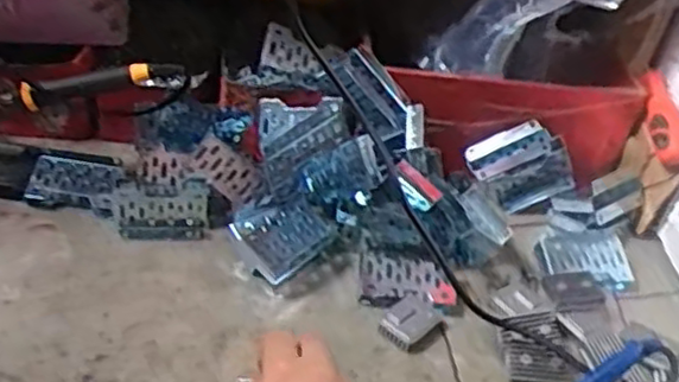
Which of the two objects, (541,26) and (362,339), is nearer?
(362,339)

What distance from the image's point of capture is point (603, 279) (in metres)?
0.678

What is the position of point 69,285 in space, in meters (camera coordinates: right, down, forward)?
(-0.208, 0.073, 0.592)

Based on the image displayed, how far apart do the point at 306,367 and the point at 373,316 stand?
15.8cm

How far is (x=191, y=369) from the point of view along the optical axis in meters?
0.541

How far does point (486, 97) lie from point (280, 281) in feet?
0.842

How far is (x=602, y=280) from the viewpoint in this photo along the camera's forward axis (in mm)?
678

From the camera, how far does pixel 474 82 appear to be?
0.701 m

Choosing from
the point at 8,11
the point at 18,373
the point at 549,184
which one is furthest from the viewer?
the point at 549,184

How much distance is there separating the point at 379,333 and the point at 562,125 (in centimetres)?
28.8

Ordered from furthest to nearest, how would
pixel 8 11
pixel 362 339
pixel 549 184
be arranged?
pixel 549 184 > pixel 8 11 > pixel 362 339

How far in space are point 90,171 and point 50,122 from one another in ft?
0.261

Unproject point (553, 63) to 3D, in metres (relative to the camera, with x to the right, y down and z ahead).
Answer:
(0.202, -0.120, 0.748)

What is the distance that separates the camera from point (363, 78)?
0.680m

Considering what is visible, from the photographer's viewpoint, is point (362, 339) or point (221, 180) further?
point (221, 180)

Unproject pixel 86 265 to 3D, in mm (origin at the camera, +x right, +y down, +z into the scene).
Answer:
(-200, 59, 608)

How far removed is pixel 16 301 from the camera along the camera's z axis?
0.567 m

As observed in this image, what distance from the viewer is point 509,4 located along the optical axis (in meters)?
0.636

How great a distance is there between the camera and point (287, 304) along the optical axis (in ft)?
2.002

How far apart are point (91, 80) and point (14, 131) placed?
0.148 metres

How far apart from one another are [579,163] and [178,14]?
0.424m

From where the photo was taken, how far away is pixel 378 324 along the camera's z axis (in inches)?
23.52
